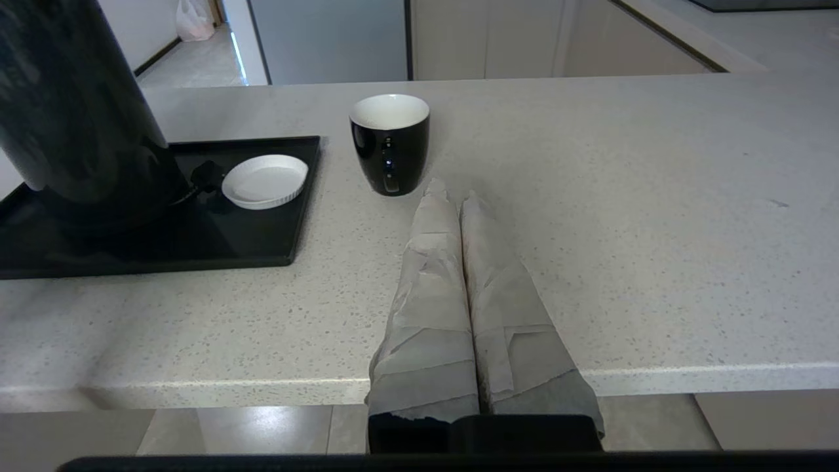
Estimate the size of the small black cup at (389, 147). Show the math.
Real size ≈ 12.2 cm
Edge pixels: (389, 94), (389, 195)
Size in pixels = 195 - 94 = 101 px
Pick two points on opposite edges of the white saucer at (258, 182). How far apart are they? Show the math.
Real size ≈ 9.7 cm
Edge pixels: (222, 182), (303, 182)
Size in pixels = 303 - 222 = 81 px
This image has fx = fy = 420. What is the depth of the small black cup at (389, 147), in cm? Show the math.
Distance = focal length * real size / size in pixels = 420 * 12.2 / 101 = 50.7 cm
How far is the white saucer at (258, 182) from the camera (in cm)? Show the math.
Distance = focal length * real size / size in pixels = 420 * 9.7 / 81 = 50.3 cm
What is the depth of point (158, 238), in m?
0.445
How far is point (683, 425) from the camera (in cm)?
107.0
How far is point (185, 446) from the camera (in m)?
1.039
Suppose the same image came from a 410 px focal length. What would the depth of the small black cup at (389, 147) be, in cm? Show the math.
Distance = focal length * real size / size in pixels = 410 * 12.2 / 101 = 49.5 cm
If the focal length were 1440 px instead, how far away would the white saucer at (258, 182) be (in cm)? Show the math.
Distance = focal length * real size / size in pixels = 1440 * 9.7 / 81 = 172.4 cm
